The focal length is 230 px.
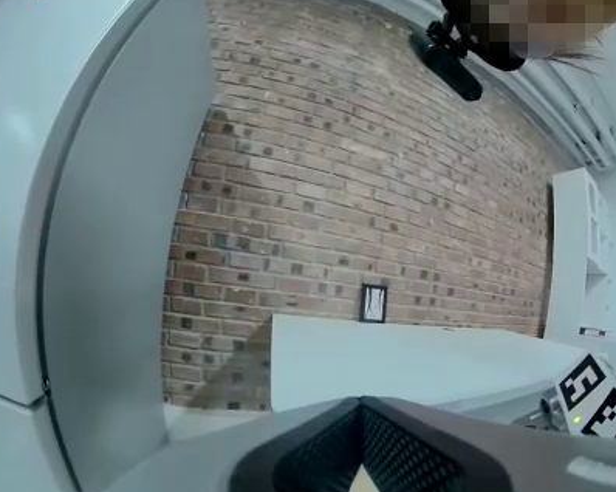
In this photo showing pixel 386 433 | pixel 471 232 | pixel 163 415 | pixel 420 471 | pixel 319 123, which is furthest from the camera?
pixel 471 232

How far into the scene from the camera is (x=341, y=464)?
0.219 ft

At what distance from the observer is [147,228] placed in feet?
1.798

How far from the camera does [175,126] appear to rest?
57.4 cm

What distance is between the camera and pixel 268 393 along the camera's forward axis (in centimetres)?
76.5

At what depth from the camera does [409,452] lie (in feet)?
0.176

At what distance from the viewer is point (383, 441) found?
0.068 m

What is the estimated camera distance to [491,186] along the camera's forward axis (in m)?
1.063

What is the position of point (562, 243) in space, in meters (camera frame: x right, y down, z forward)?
(1.668, -0.096, 1.007)

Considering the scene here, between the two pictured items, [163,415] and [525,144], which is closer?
[163,415]

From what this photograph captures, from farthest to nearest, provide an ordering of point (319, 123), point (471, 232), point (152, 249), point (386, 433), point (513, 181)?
point (513, 181)
point (471, 232)
point (319, 123)
point (152, 249)
point (386, 433)

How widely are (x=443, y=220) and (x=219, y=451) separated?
1144 millimetres

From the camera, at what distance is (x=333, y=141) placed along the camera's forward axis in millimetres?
911

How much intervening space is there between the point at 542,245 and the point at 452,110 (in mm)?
1111

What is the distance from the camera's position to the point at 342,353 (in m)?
0.450

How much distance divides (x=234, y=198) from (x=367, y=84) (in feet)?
2.588

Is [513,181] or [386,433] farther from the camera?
[513,181]

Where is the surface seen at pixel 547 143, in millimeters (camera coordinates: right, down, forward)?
(1901, -976, 1283)

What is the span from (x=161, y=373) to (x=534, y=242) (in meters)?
2.124

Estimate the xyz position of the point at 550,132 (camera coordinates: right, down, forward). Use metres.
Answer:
(2.034, -1.138, 1.325)

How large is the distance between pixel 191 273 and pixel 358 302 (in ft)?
2.009

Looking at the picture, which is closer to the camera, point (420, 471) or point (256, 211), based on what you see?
point (420, 471)

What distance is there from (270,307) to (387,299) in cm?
45.5
